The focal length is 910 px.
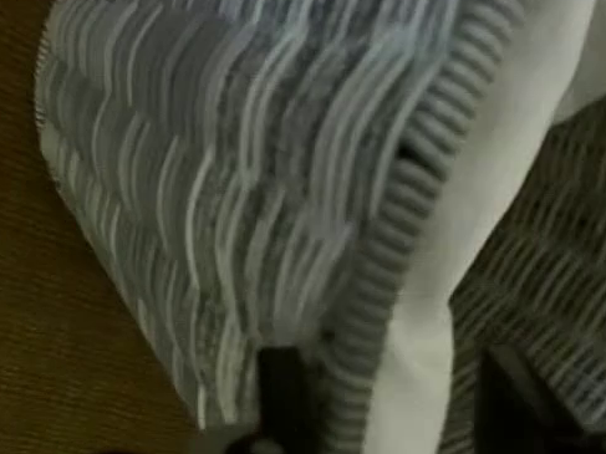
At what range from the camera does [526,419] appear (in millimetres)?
147

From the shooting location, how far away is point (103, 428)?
437mm

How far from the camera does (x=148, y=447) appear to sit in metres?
0.451

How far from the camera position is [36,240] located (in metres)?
0.395

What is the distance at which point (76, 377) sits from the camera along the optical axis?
422 millimetres

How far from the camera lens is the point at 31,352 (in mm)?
407

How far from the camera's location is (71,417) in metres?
0.427

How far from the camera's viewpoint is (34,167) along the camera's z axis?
0.386 metres
